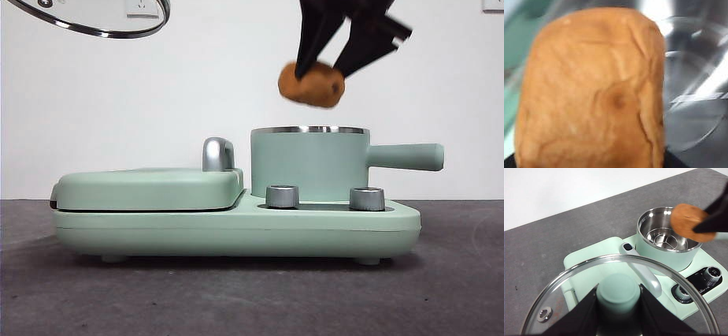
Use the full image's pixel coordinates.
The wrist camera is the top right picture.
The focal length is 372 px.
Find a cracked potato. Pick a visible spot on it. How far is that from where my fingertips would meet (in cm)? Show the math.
Where the fingertips would meet: pixel (591, 163), depth ≈ 12.3 cm
Cracked potato: pixel (590, 141), depth ≈ 9.7 cm
Forward = object depth − fingertip depth = 9.7 − 12.3 = -2.6 cm
Right of the fingertips ≈ 0.0 cm
Down from the fingertips ≈ -1.2 cm
Straight-line distance = √(forward² + right² + down²) = √((-2.6)² + 0.0² + (-1.2)²) = 2.9 cm
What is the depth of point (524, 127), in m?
0.103
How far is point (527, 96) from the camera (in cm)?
10.4
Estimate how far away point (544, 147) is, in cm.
9.9
